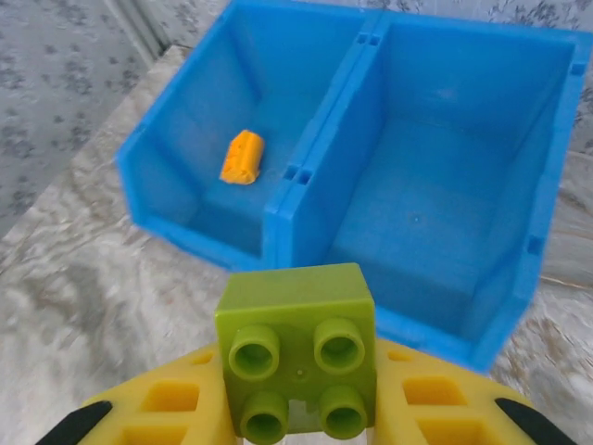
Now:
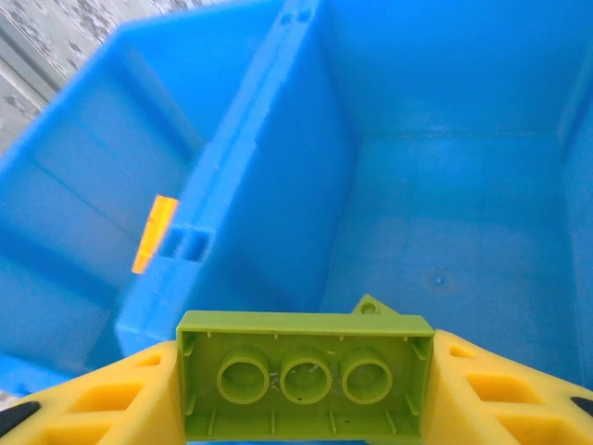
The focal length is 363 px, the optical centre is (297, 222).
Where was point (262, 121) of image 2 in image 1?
[342, 114]
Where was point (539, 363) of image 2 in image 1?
[457, 272]
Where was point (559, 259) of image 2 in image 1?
[487, 220]
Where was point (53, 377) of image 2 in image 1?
[187, 233]
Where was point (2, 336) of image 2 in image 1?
[150, 204]
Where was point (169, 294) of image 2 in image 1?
[291, 197]
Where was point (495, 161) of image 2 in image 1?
[471, 154]
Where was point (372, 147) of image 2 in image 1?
[395, 125]
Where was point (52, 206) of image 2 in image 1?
[182, 127]
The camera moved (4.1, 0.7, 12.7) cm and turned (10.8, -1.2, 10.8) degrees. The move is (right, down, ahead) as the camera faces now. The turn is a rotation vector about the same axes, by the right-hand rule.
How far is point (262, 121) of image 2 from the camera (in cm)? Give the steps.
Same point in image 1: (342, 114)
Lens distortion: small
With the camera's turn undone = (342, 114) rotated by (-10.8, 1.2, -10.8) degrees = (334, 178)
Disparity in x = 334 - 262 = 72 px
Pixels from centre = 334 - 297 = 37 px
Depth = (focal length · move right - pixels from centre · move ahead) / disparity = (363 · 4.1 - 37 · 12.7) / 72 = (1488.3 - 469.9) / 72 = 1018.4 / 72 = 14.1 cm
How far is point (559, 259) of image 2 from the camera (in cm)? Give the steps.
Same point in image 1: (487, 220)
Lens distortion: small
With the camera's turn undone = (487, 220) rotated by (-10.8, 1.2, -10.8) degrees = (501, 252)
Disparity in x = 501 - 559 = -58 px
Pixels from centre = 501 - 297 = 204 px
Depth = (focal length · move right - pixels from centre · move ahead) / disparity = (363 · 4.1 - 204 · 12.7) / (-58) = (1488.3 - 2590.8) / (-58) = -1102.5 / (-58) = 19.0 cm
